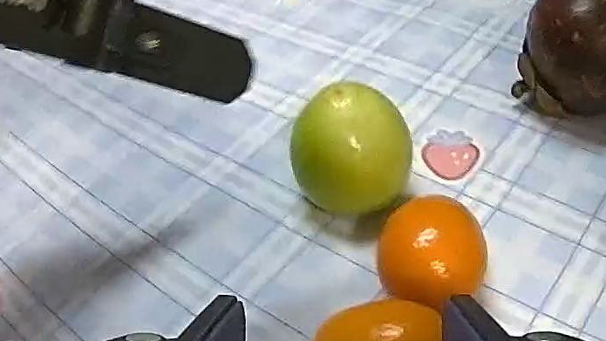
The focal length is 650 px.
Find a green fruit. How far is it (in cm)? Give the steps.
Pixel: (351, 145)
Opposite edges: (351, 82), (351, 214)
Span in the image = 214 - 82 = 132 px
True span ≈ 4.7 cm
Distance = focal length · true span / span in the image = 650 · 4.7 / 132 = 23.1 cm
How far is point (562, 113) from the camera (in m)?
0.279
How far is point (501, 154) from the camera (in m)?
0.266
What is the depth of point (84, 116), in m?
0.313
